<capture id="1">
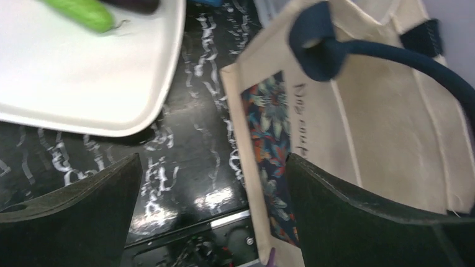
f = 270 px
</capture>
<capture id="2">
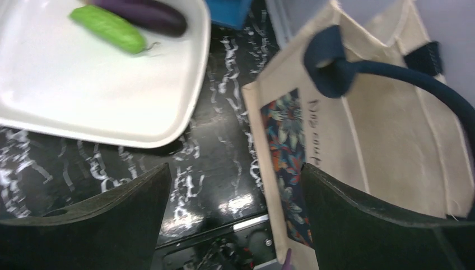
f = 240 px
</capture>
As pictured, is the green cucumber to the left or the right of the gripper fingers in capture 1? left
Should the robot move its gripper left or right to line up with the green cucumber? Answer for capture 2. left
